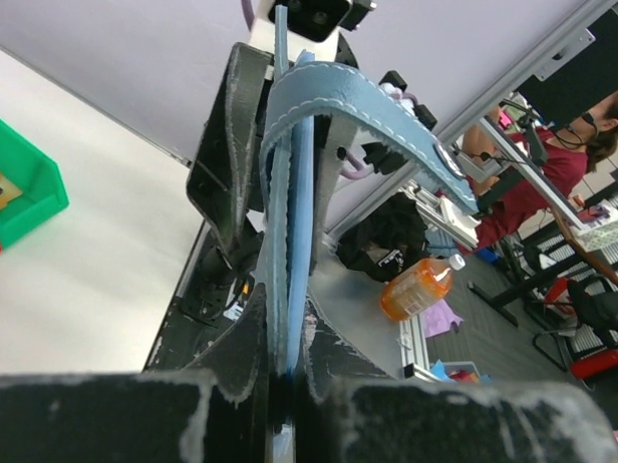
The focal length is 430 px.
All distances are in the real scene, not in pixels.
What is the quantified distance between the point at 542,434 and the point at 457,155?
1.070 meters

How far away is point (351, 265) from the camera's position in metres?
1.007

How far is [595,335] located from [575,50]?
12.078 feet

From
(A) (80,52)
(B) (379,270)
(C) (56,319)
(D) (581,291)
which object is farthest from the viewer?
(D) (581,291)

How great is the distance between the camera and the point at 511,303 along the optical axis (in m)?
3.960

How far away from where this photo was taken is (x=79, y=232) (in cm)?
62.3

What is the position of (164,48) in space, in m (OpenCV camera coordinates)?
(-0.272, -0.343, 0.795)

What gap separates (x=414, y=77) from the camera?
79.5 centimetres

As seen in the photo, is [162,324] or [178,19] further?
[178,19]

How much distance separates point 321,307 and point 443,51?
0.522 metres

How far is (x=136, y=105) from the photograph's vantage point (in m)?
0.872

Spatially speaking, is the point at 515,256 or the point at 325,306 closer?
the point at 325,306

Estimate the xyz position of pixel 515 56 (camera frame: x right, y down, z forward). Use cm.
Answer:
(35.7, -30.4, 76.4)

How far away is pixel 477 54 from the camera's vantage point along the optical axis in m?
0.765

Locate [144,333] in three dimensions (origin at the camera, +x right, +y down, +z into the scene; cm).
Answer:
(-23.0, 14.3, 59.8)

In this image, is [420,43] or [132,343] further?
[420,43]

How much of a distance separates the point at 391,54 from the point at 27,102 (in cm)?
63.0

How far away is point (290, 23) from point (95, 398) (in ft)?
0.904

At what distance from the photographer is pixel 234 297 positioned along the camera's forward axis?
727 millimetres

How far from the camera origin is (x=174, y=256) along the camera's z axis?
714 mm

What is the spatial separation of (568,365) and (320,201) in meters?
4.566

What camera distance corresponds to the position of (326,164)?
10.22 inches

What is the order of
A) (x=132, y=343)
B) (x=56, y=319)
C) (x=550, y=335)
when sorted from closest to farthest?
(x=56, y=319) < (x=132, y=343) < (x=550, y=335)
